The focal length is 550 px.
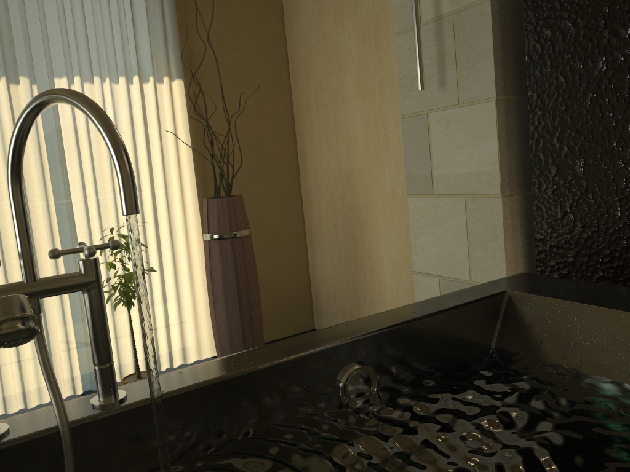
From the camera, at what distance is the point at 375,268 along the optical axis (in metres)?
2.95

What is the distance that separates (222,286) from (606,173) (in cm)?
159

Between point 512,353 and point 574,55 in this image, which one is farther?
point 574,55

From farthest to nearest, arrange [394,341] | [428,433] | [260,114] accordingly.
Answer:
[260,114]
[394,341]
[428,433]

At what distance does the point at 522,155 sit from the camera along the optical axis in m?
1.81

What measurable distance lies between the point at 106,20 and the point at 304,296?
1975 millimetres

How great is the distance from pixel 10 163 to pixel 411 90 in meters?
1.57

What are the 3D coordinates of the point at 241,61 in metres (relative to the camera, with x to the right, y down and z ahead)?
(-0.44, -0.99, 3.26)

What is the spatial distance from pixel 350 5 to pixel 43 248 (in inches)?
77.9

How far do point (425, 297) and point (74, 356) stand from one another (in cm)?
183

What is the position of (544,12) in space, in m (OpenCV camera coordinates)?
(0.66, -0.62, 1.56)

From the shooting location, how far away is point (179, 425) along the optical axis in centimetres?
87

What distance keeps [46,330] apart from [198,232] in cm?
93

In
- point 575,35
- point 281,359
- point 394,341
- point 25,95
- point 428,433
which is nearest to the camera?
point 428,433

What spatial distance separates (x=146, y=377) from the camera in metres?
2.37

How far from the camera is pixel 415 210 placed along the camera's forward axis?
83.7 inches

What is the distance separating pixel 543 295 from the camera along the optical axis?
1.19 meters

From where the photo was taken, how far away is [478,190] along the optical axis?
6.04 feet

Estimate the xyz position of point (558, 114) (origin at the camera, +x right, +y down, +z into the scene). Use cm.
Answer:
(70, -33, 157)

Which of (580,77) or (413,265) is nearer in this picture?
(580,77)

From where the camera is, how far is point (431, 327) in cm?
114

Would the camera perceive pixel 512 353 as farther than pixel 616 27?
No

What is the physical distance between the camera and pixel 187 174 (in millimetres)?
3081
